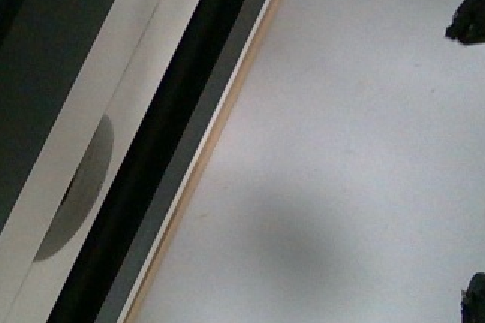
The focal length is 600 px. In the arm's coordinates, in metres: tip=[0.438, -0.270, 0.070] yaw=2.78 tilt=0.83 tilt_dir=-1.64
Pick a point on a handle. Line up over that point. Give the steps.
Handle: at (187, 87)
Spot straight below the gripper: (285, 290)
Offset right in the image ≈ -0.001 m
Offset up in the image ≈ 0.029 m
Image right, in the arm's axes = (cos(yaw), sin(yaw)) = (cos(2.78), sin(2.78)) = (-0.935, 0.354)
Image up, in the arm's axes = (-sin(yaw), cos(yaw)) = (-0.354, -0.935)
Move = offset right · image right + offset up · image up = -0.001 · (-0.935, 0.354) + 0.029 · (-0.354, -0.935) = (-0.009, -0.027) m
Target = tip + move = (0.438, -0.270) + (-0.009, -0.027) = (0.429, -0.297) m
Distance to move = √((-0.009)² + (-0.027)²) = 0.028 m
Lined up already (within 0.02 m)? 0.028 ≥ 0.02, so no
